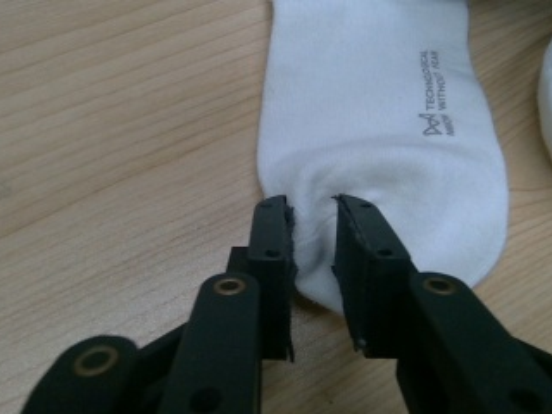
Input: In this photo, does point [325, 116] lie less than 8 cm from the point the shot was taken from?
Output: no
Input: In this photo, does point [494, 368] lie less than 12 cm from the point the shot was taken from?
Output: yes
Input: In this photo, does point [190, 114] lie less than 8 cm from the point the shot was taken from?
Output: no
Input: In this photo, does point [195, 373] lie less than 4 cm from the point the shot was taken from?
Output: no
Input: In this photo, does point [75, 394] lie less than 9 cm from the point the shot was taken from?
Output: yes
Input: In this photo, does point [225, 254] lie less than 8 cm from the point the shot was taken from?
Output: no
